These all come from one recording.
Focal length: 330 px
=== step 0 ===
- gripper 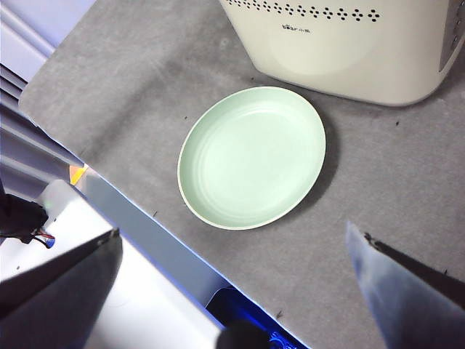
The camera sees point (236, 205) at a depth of 408 mm.
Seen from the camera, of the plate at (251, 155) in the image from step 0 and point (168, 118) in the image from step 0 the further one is point (168, 118) in the image from step 0.
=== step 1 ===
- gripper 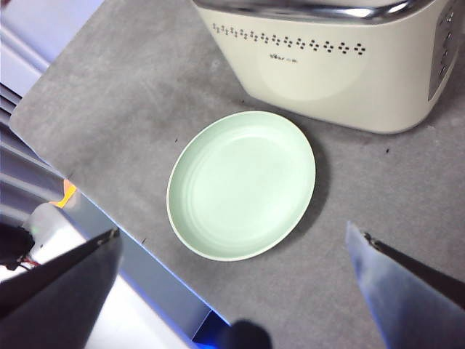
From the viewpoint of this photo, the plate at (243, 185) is 420 mm away.
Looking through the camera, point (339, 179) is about 378 mm away.
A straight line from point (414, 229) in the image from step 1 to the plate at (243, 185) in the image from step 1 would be 196 mm long.
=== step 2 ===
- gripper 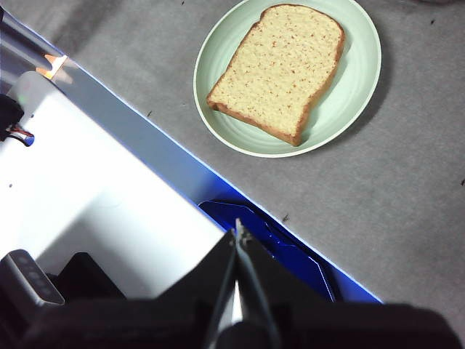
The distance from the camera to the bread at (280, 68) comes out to 353 mm.
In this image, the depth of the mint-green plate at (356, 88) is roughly 338 mm.
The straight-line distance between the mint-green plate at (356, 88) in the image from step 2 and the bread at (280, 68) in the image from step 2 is 82 mm.
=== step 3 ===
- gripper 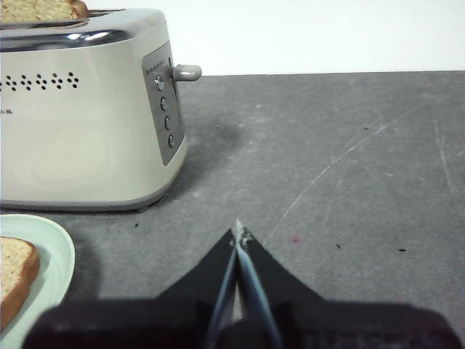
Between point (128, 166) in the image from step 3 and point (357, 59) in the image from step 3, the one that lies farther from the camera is point (357, 59) in the image from step 3.
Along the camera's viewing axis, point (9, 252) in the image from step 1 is 489 mm out.
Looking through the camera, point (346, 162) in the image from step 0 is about 380 mm away.
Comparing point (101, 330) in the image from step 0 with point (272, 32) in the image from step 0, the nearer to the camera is point (272, 32) in the image from step 0.
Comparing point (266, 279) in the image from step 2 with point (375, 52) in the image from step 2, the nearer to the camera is point (266, 279) in the image from step 2.
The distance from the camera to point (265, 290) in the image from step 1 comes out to 359 mm.
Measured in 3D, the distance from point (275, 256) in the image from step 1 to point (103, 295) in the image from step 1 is 276 mm.
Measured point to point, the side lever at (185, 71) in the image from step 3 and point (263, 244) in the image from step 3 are 194 mm apart.
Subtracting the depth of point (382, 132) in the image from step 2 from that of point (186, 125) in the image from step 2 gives 74 mm.
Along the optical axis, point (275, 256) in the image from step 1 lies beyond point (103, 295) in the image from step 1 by 256 mm.
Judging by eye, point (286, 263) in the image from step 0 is 360 mm from the camera.
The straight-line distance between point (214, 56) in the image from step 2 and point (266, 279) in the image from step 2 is 355 mm.
